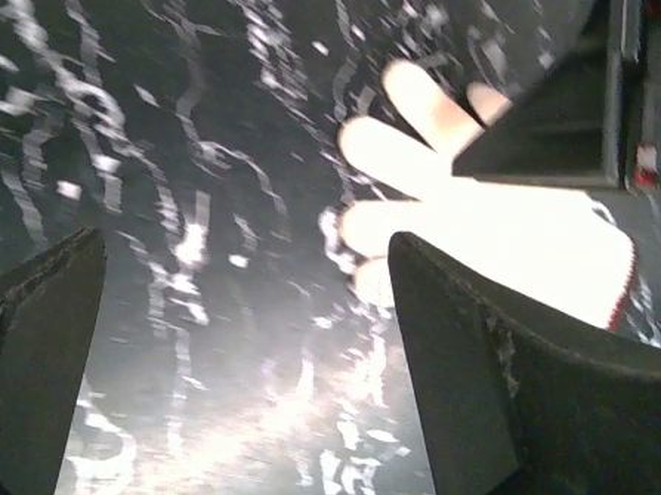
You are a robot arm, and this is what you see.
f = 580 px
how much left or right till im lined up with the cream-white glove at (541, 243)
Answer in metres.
0.178 metres to the right
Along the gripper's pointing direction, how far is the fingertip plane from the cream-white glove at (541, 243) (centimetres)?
11.2 centimetres
